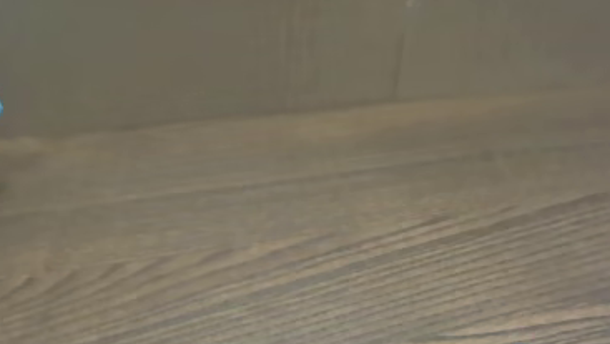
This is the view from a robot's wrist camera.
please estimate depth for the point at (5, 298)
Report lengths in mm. 345 mm.
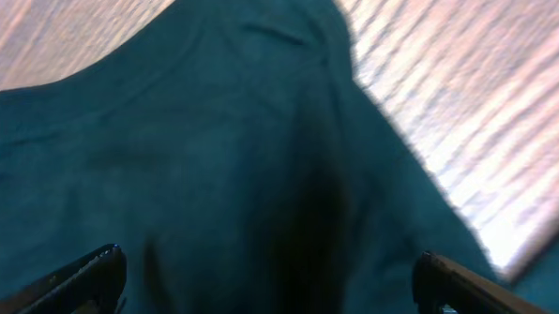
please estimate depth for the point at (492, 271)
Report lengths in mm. 135 mm.
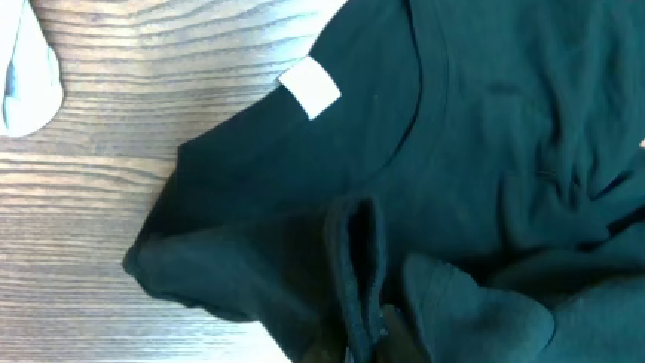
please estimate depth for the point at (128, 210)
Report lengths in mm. 324 mm.
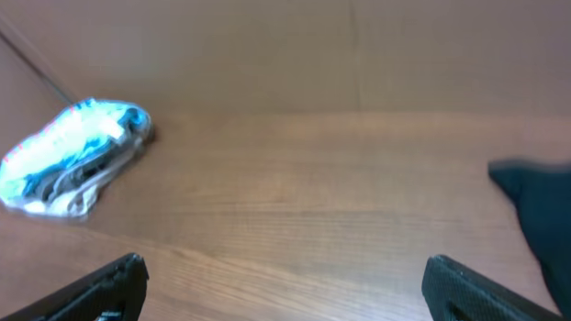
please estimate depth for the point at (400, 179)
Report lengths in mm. 483 mm.
